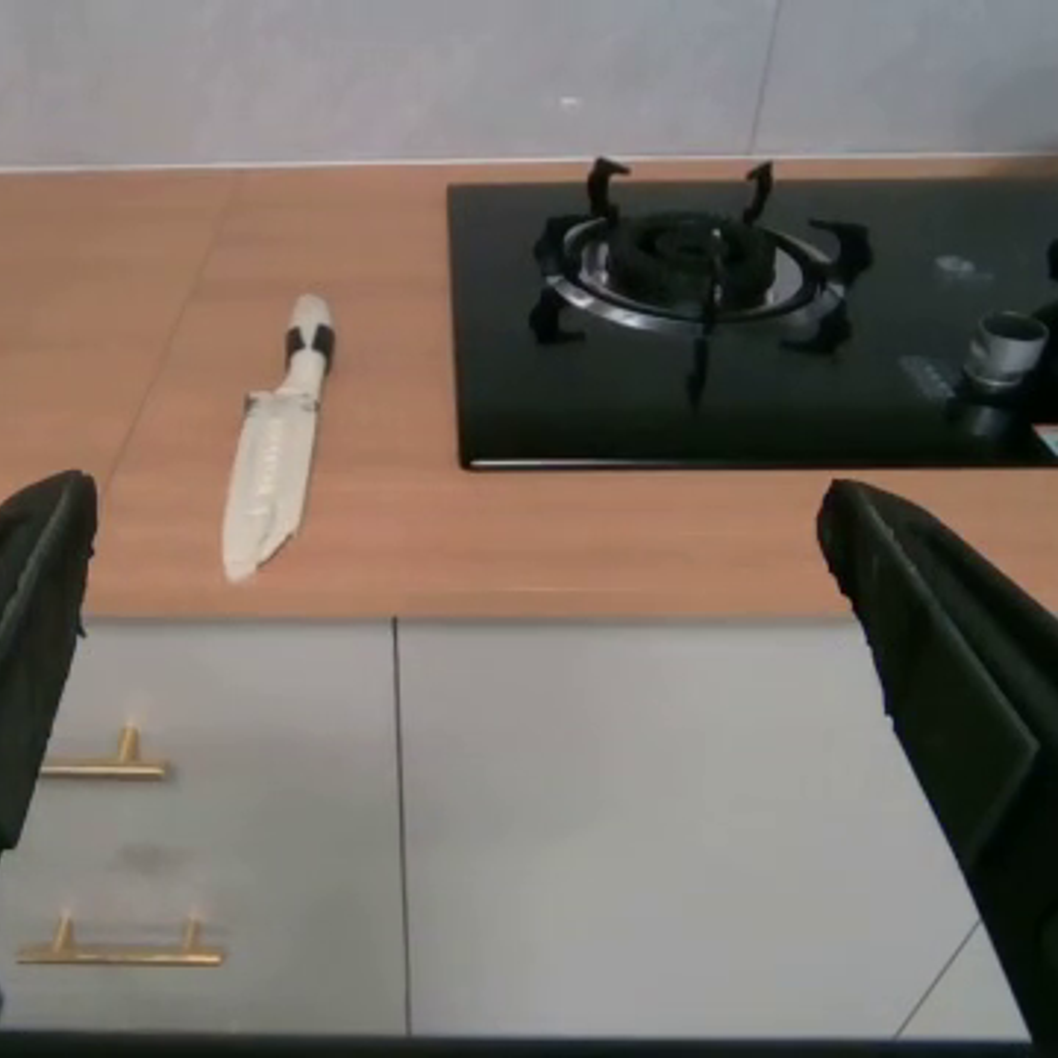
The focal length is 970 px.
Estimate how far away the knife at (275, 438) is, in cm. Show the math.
Real span ≈ 4.3 cm
Edges: (240, 432), (313, 445)
Apparent span = √((313 - 240)² + (445 - 432)²) = 74 px
Distance from the camera = focal length · real span / apparent span = 970 · 4.3 / 74 = 56.4 cm
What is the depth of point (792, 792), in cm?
58.4
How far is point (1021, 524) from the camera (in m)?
0.488
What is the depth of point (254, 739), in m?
0.548
